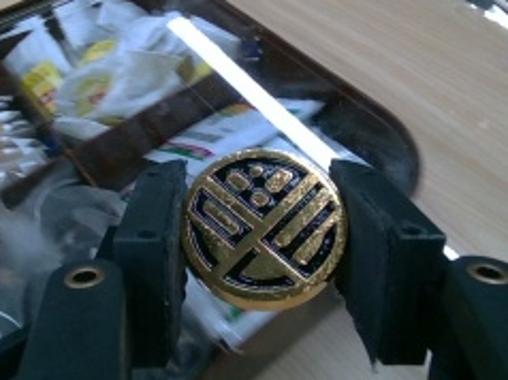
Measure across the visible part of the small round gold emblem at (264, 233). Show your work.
True size ≈ 3.1 cm
Opposite edges: (264, 150), (264, 308)
Apparent size = 308 - 150 = 158 px
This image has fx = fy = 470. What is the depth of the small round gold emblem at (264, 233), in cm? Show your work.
Distance from the camera = focal length × true size / apparent size = 470 × 3.1 / 158 = 9.2 cm
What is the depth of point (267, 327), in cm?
17.1
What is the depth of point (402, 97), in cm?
31.2
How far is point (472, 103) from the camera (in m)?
0.30
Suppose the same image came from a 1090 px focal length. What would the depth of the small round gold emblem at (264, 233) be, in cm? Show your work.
Distance from the camera = focal length × true size / apparent size = 1090 × 3.1 / 158 = 21.4 cm
